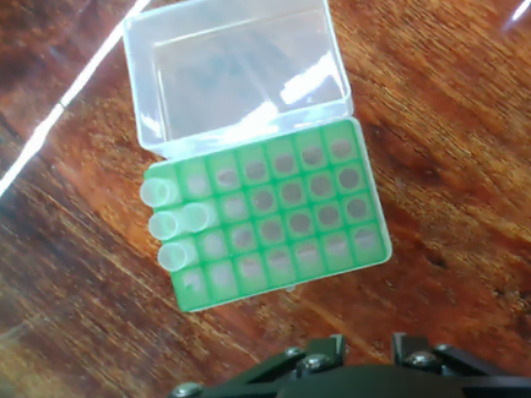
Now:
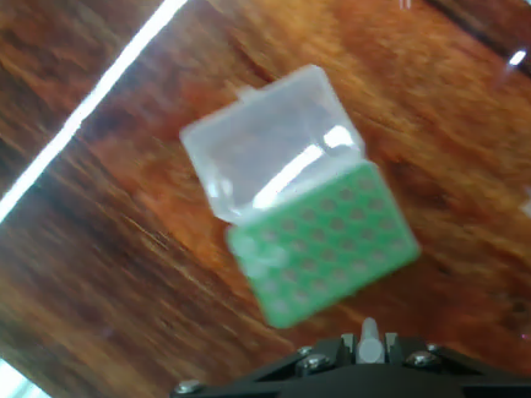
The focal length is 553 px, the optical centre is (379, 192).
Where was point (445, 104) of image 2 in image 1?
[441, 52]
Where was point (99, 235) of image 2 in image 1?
[12, 216]
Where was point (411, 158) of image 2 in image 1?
[396, 121]
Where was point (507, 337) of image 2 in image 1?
[515, 345]
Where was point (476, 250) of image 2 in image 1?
[478, 236]
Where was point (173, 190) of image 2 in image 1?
[97, 157]
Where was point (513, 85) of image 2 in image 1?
[527, 25]
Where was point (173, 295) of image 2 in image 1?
[101, 290]
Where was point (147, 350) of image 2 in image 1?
[71, 357]
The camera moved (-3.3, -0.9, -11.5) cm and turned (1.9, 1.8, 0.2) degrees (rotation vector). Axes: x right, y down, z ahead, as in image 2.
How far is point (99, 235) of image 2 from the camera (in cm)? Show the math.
Same point in image 1: (12, 216)
Lens distortion: small
Without the rotation = (12, 216) rotated by (-1.9, -1.8, -0.2) degrees = (-14, 236)
Disparity in x = -14 - 99 = -113 px
Pixels from centre = -14 - 379 = -393 px
Depth = (focal length * move right - pixels from centre * move ahead) / disparity = (553 * (-3.3) - (-393) * (-11.5)) / (-113) = (-1824.9 - 4519.5) / (-113) = -6344.4 / (-113) = 56.1 cm
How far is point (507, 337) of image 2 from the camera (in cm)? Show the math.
Same point in image 1: (515, 345)
Lens distortion: small
Without the rotation = (515, 345) rotated by (-1.9, -1.8, -0.2) degrees = (499, 363)
Disparity in y = 363 - 337 = 26 px
Pixels from centre = 363 - 192 = 171 px
Depth = (focal length * move down - pixels from centre * move ahead) / disparity = (553 * (-0.9) - 171 * (-11.5)) / 26 = (-497.7 - (-1966.5)) / 26 = 1468.8 / 26 = 56.5 cm
